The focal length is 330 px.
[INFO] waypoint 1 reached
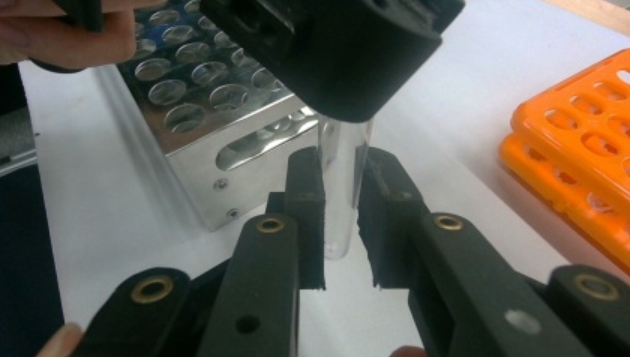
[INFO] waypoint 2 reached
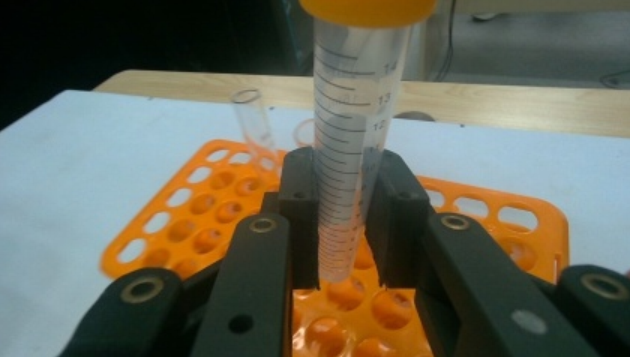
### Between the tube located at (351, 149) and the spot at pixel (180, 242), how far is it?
156 mm

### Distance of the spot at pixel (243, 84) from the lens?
Roughly 471 mm from the viewpoint.

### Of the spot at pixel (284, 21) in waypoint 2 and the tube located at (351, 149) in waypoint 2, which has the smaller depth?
The tube located at (351, 149) in waypoint 2 sits closer.

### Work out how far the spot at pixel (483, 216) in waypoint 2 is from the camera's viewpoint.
Estimated at 172 mm.

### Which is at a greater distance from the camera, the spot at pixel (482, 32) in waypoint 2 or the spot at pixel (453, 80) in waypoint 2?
The spot at pixel (482, 32) in waypoint 2 is farther.

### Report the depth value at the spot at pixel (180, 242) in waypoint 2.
Estimated at 196 mm.

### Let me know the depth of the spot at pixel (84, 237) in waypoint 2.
286 mm from the camera.

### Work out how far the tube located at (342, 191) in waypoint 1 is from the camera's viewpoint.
87 mm from the camera.

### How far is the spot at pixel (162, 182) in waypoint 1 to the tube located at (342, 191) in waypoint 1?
approx 177 mm

